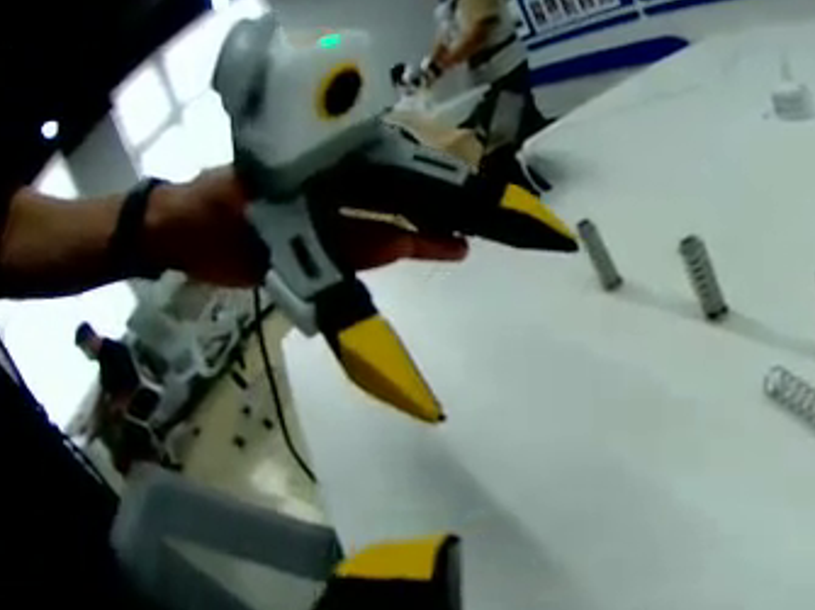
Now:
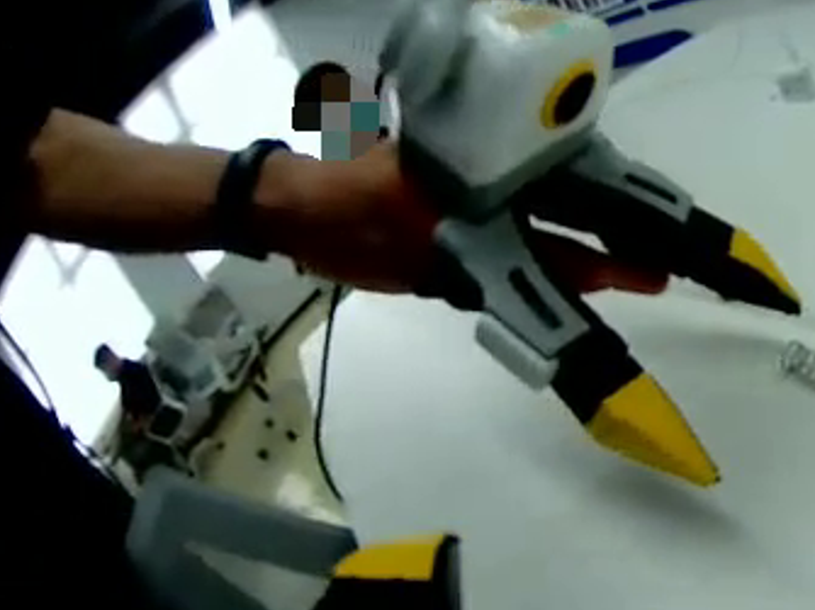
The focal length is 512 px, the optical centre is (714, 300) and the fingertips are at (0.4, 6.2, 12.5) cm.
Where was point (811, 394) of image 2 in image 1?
[792, 420]
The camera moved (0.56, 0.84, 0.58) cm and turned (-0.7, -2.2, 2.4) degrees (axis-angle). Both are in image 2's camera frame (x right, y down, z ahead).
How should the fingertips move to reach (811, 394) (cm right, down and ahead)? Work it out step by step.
Match in image 1: (792, 420)
Lens distortion: too large to triangulate
Depth by eye ≈ 23.9 cm
Right of the camera ≈ 4.7 cm
Down from the camera ≈ 4.5 cm
From the fingertips = (right, down, depth) - fingertips = (4.7, 4.5, 23.9) - (0.4, 6.2, 12.5) = (4.3, -1.7, 11.4) cm
Between the fingers? no
